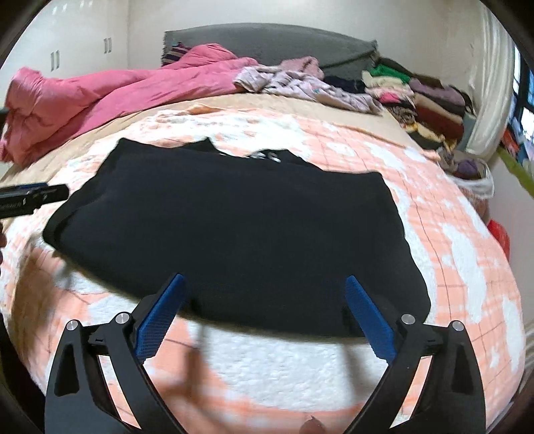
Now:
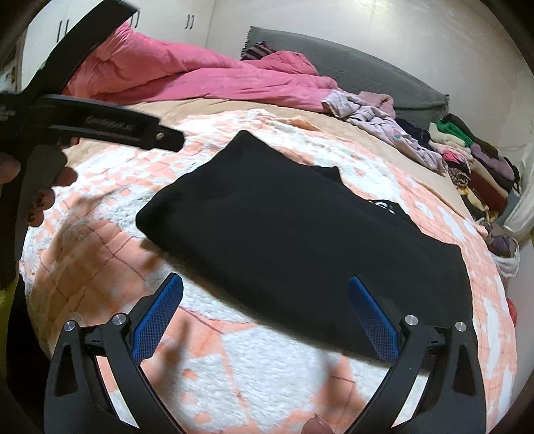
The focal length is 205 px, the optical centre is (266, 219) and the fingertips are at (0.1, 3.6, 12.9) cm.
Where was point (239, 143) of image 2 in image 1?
[118, 150]
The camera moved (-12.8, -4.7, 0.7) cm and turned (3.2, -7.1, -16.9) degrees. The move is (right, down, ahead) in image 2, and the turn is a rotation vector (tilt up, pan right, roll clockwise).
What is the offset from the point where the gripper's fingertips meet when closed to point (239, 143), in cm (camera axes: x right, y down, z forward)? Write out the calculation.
In image 1: (118, 150)
Lens distortion: too large to triangulate
Depth by eye ≈ 27.6 cm
Right of the camera ≈ -3.8 cm
Down from the camera ≈ -10.9 cm
From the fingertips = (right, down, depth) - fingertips = (-3.8, -10.9, 27.6) - (0.1, 3.6, 12.9) = (-3.9, -14.5, 14.7) cm
Between the fingers? no
